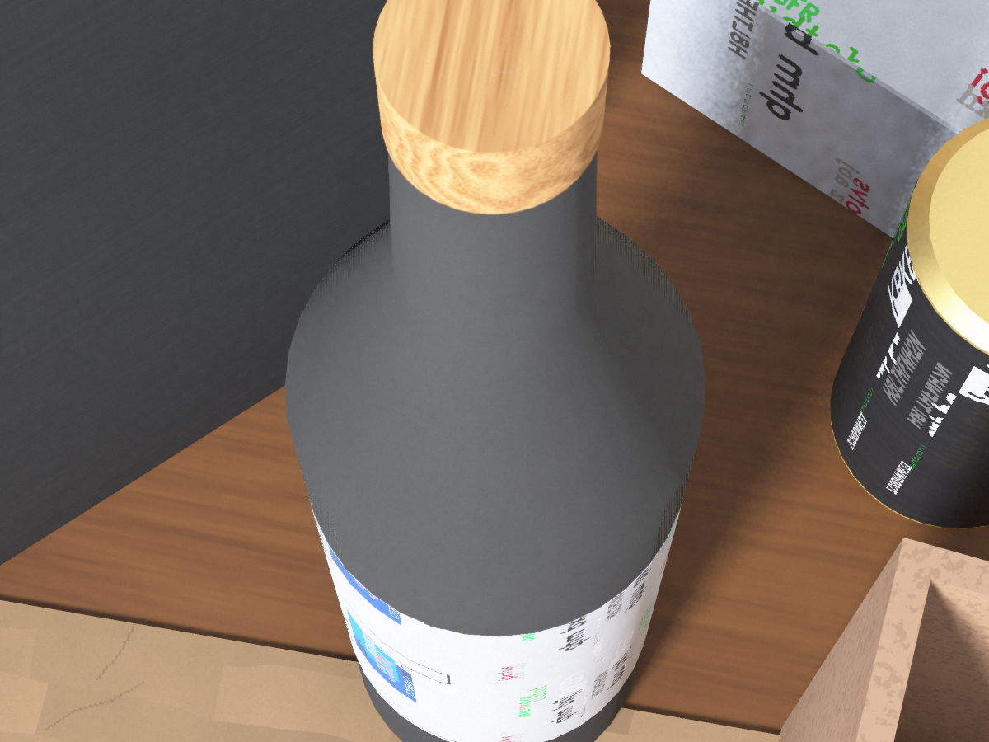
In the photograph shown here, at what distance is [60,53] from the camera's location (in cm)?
36.2

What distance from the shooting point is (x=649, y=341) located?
0.328 m

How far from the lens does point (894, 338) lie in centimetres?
46.8

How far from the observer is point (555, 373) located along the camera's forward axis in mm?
308

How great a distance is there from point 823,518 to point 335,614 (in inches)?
5.37

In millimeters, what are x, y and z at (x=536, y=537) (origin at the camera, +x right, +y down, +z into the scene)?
(7, 28, 333)

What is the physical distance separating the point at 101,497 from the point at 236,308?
3.15 inches

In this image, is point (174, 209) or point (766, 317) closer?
point (174, 209)

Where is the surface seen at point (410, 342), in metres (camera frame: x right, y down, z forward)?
(-0.013, -0.004, 0.307)

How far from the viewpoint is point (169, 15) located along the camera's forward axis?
0.374m

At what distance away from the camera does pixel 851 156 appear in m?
0.551

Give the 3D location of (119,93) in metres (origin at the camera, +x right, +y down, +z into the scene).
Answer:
(-0.073, -0.054, 0.385)

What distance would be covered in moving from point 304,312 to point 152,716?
200mm

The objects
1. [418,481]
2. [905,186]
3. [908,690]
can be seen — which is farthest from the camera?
[905,186]

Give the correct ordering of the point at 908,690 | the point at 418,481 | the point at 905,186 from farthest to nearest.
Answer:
the point at 905,186 → the point at 908,690 → the point at 418,481

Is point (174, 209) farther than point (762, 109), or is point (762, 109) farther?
point (762, 109)

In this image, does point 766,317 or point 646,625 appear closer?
point 646,625

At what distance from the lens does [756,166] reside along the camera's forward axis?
22.93 inches

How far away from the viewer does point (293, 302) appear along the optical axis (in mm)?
513

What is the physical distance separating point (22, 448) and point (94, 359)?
3.4 cm

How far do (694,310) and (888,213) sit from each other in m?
0.062

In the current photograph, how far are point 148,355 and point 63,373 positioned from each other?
26mm

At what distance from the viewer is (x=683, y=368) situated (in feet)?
1.129
